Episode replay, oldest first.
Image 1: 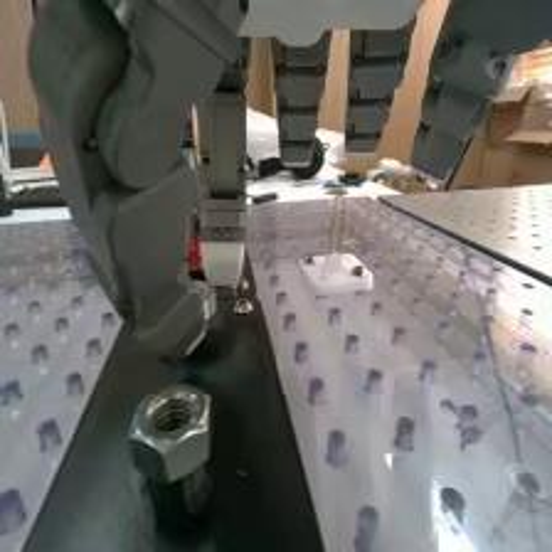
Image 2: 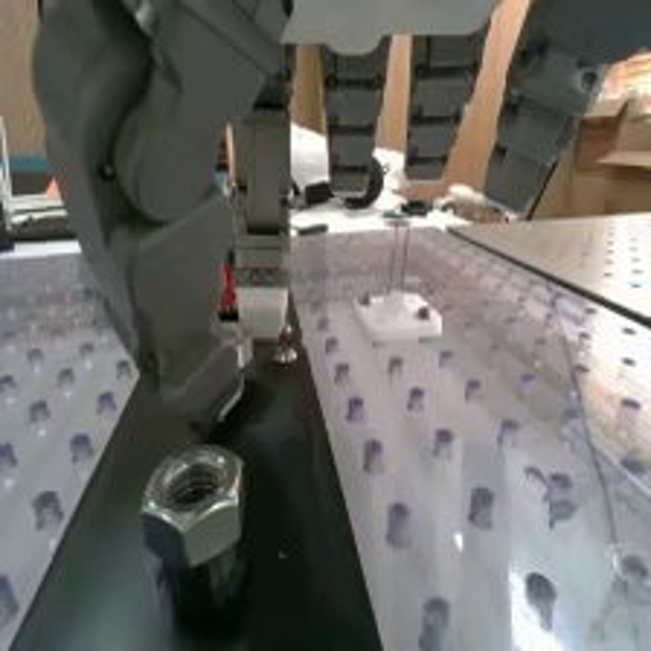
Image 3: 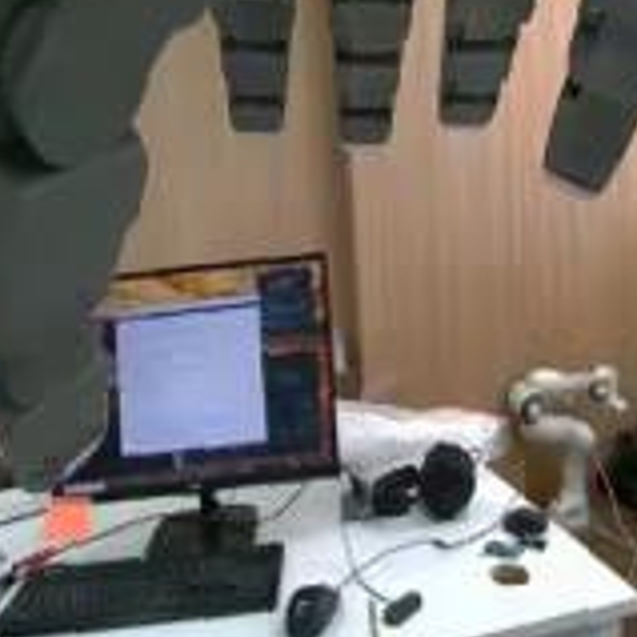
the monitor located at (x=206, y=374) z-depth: 40.4 inches
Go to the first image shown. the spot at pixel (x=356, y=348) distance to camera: 6.1 inches
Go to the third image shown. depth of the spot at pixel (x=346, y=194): 106.5 inches
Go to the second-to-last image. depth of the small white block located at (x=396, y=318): 8.0 inches
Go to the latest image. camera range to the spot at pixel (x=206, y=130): 103.1 inches
